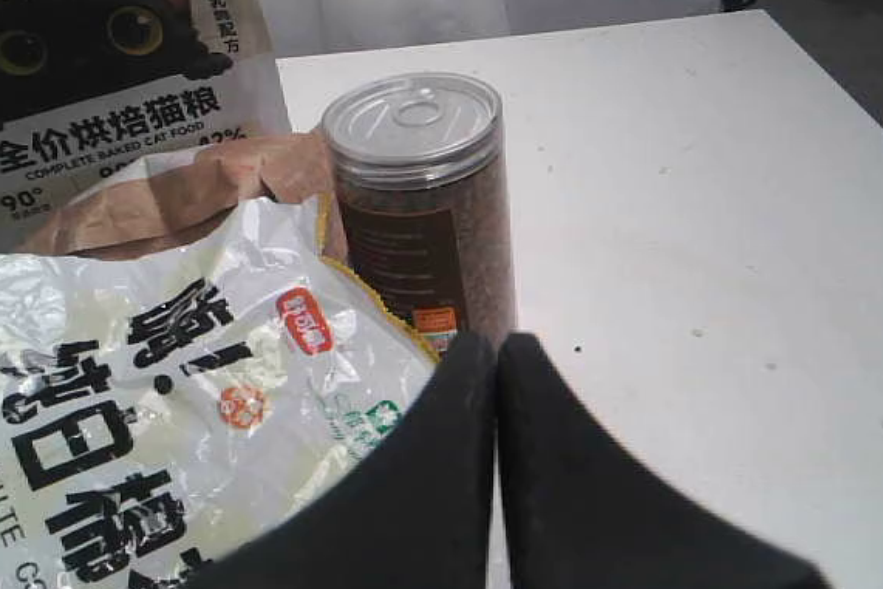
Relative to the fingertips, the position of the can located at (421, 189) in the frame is higher.
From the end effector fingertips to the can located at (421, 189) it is 0.159 m.
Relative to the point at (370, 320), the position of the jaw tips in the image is lower.
